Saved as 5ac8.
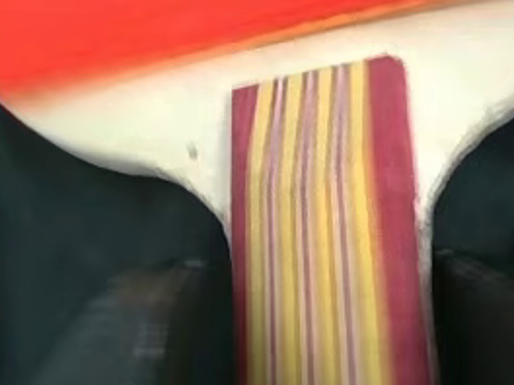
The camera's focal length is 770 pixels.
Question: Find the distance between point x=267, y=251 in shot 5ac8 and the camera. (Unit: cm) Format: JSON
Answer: {"value_cm": 9.8}

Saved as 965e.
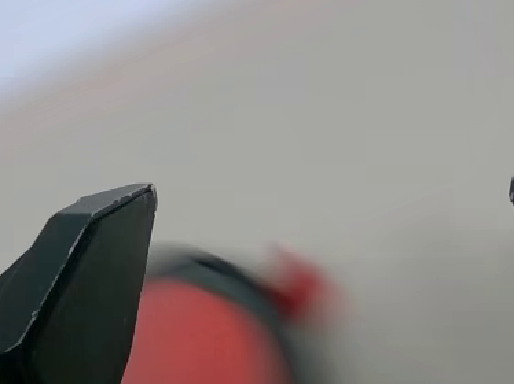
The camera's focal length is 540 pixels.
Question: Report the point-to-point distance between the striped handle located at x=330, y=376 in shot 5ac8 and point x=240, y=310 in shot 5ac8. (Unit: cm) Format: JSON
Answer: {"value_cm": 1.5}

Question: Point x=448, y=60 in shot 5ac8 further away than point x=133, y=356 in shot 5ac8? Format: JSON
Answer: {"value": true}

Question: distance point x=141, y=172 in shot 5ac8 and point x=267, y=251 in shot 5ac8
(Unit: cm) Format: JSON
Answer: {"value_cm": 2.9}

